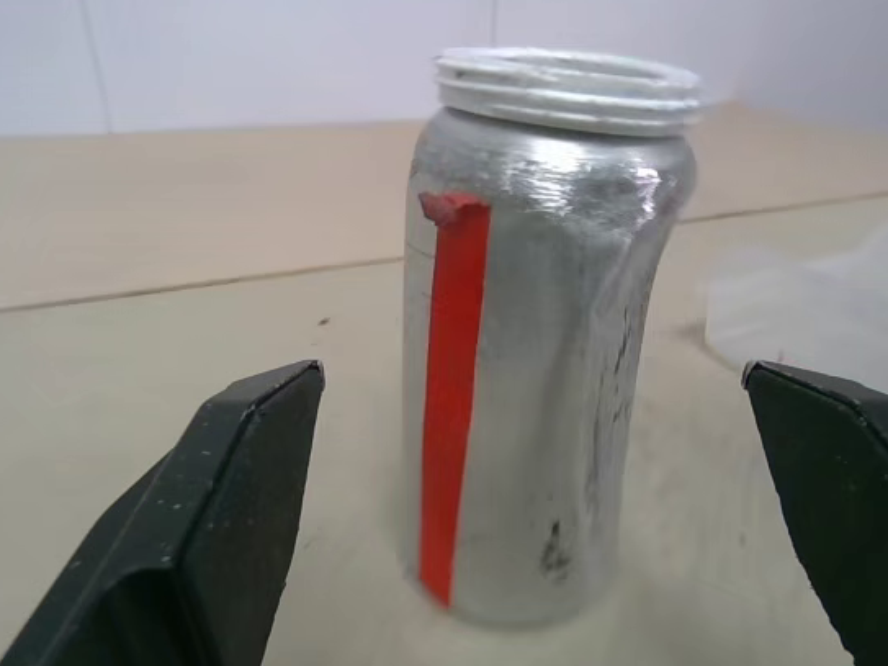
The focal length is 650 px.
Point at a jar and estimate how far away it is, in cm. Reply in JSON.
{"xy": [545, 336], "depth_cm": 11.2}
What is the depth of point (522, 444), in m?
0.122
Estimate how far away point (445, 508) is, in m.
0.135
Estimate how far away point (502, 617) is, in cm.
14.2
